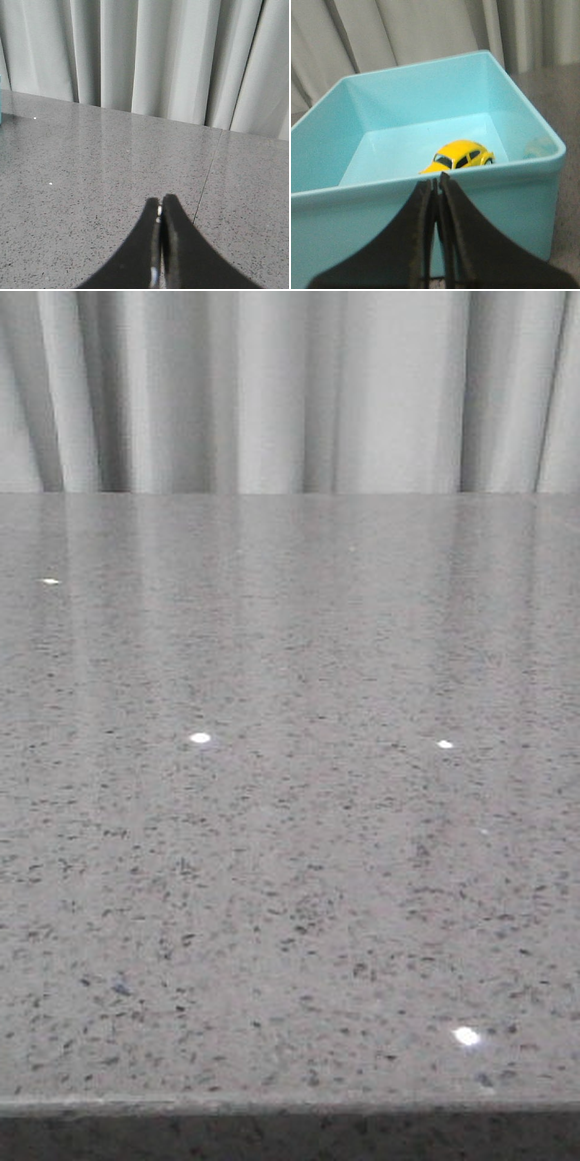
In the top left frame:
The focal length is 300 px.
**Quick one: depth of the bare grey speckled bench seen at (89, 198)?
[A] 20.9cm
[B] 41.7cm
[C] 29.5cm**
[B] 41.7cm

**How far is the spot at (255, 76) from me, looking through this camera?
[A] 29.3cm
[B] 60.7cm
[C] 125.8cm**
[B] 60.7cm

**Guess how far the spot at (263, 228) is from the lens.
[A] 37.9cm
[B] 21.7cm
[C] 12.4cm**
[A] 37.9cm

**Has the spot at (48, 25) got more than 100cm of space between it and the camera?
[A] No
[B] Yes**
[A] No

